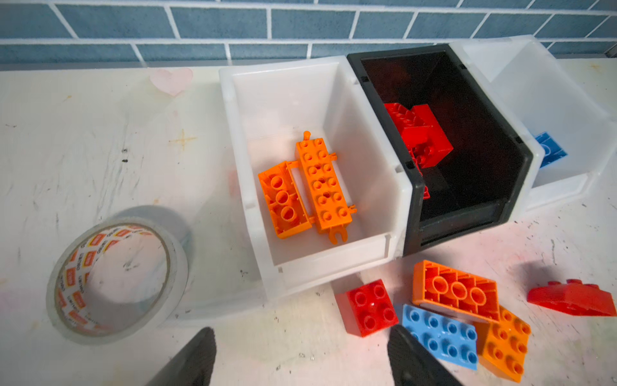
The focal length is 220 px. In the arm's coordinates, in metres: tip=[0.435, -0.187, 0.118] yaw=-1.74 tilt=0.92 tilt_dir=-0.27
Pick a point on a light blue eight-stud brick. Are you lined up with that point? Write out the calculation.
Light blue eight-stud brick: pixel (440, 336)
Spot straight below the gripper: (287, 322)
Offset right in the picture ~ 0.126 m
Offset up in the picture ~ -0.010 m
Picture right, in the arm's axes = (cos(yaw), sin(yaw)) = (cos(-1.74), sin(-1.74)) = (-0.168, -0.986)
Picture up, in the arm's axes = (-sin(yaw), cos(yaw)) = (0.986, -0.168)
Move = offset right * picture right + offset up * picture up = 0.126 * (-0.168, -0.986) + (-0.010) * (0.986, -0.168) = (-0.031, -0.123) m
Target = tip + move = (0.435, -0.187) + (-0.031, -0.123) = (0.404, -0.310) m
Length of the move = sqrt((-0.031)**2 + (-0.123)**2) = 0.127 m
Lined up (within 0.02 m)? 0.127 >= 0.02, so no
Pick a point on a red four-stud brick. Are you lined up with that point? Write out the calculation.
Red four-stud brick: pixel (369, 307)
Spot straight below the gripper: (287, 322)
Offset right in the picture ~ 0.060 m
Offset up in the picture ~ 0.010 m
Picture right, in the arm's axes = (cos(yaw), sin(yaw)) = (cos(-1.74), sin(-1.74)) = (-0.168, -0.986)
Picture up, in the arm's axes = (-sin(yaw), cos(yaw)) = (0.986, -0.168)
Move = offset right * picture right + offset up * picture up = 0.060 * (-0.168, -0.986) + 0.010 * (0.986, -0.168) = (0.000, -0.061) m
Target = tip + move = (0.435, -0.187) + (0.000, -0.061) = (0.435, -0.248) m
Length of the move = sqrt(0.000**2 + (-0.061)**2) = 0.061 m
Lined up (within 0.02 m)? 0.061 >= 0.02, so no
